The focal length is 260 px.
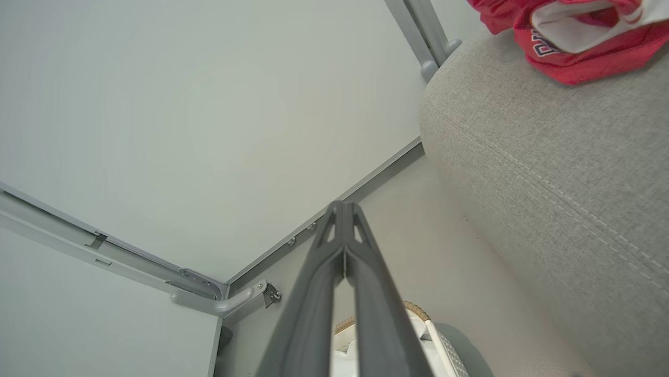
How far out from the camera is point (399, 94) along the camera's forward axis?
26.68 inches

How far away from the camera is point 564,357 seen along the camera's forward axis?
1.143 ft

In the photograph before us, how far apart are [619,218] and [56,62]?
0.875m

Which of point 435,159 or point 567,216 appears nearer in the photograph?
point 567,216

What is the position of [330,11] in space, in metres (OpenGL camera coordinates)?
(-0.009, 0.368, -0.560)

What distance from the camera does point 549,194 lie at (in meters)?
0.191

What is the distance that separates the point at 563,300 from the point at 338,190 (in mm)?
654

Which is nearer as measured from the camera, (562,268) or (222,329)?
(562,268)

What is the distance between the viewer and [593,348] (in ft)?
0.595

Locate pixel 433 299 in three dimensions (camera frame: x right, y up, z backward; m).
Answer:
(0.211, -0.236, -0.533)

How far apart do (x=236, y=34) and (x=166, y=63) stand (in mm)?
163

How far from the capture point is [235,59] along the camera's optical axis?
58.2 cm

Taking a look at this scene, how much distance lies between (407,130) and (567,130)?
1.842 ft

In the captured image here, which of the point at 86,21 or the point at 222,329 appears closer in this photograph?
the point at 86,21

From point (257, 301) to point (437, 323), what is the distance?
659 mm

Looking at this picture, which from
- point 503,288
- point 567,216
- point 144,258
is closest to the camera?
point 567,216

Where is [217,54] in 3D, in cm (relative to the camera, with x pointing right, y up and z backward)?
(-25.2, 28.8, -57.1)

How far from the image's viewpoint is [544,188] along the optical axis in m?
0.195

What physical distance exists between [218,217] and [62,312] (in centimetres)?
42.5

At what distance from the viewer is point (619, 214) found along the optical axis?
0.487 ft

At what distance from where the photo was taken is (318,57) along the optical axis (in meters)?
0.605

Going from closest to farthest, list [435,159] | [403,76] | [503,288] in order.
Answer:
[435,159] → [503,288] → [403,76]

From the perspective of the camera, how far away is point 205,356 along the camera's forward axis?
74.5 centimetres
